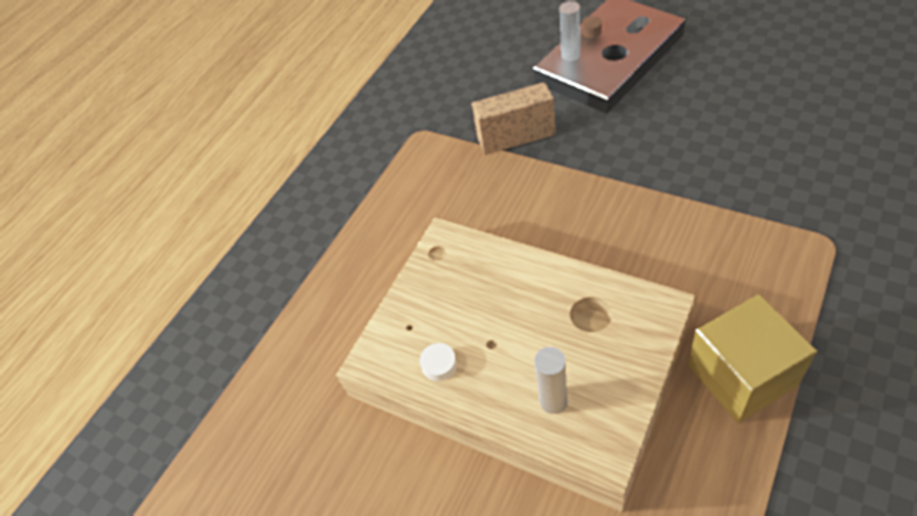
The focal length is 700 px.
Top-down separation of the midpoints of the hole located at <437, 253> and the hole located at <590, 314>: 0.097m
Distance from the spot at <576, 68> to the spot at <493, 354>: 0.244m
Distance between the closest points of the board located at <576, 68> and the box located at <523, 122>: 0.028m
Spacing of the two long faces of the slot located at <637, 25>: 0.011m
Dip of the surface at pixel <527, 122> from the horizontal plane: 90 degrees
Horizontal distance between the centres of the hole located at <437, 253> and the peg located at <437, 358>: 0.074m
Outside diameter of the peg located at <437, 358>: 0.018m
